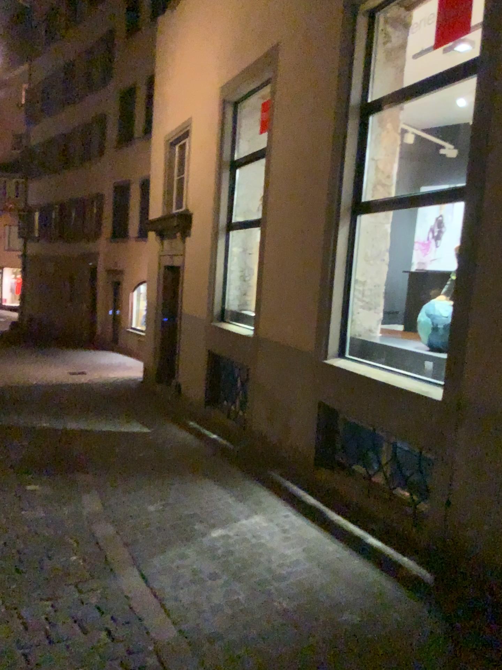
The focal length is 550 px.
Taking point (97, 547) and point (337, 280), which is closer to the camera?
point (97, 547)

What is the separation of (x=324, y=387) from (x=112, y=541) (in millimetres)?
2192

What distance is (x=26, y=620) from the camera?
278 centimetres

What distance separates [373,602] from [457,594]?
51 cm

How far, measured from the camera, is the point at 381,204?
446 centimetres

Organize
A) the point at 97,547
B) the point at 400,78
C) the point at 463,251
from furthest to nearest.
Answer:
the point at 400,78, the point at 97,547, the point at 463,251

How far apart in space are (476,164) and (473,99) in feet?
1.36

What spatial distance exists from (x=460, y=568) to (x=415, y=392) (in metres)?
1.14

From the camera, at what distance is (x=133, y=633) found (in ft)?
9.03

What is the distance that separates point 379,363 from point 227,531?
1.86m

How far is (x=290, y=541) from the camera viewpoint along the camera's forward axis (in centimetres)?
385

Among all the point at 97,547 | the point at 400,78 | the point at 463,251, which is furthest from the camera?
the point at 400,78

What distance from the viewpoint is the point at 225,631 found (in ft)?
9.15

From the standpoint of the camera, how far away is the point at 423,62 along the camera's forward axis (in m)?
4.13

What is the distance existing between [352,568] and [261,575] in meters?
0.59

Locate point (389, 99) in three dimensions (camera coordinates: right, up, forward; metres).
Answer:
(1.13, 1.85, 4.50)

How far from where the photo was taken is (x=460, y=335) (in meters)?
3.49

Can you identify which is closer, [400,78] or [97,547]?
[97,547]

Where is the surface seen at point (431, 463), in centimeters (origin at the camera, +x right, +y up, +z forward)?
(123, -91, 374)

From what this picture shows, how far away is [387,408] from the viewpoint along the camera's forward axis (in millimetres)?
4180

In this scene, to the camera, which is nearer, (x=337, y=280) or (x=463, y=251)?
(x=463, y=251)

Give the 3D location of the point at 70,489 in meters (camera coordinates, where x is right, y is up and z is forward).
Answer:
(-1.50, -1.36, 4.65)

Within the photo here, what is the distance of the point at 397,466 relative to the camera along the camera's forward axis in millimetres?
4152
